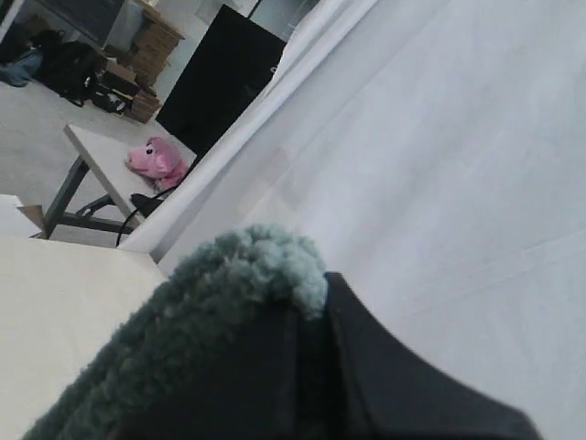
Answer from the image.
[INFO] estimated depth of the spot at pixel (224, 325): 4 inches
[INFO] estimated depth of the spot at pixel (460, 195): 26 inches
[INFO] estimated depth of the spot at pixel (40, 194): 106 inches
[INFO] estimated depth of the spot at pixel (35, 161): 116 inches
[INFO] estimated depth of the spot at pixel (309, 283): 4 inches
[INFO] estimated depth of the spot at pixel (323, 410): 4 inches
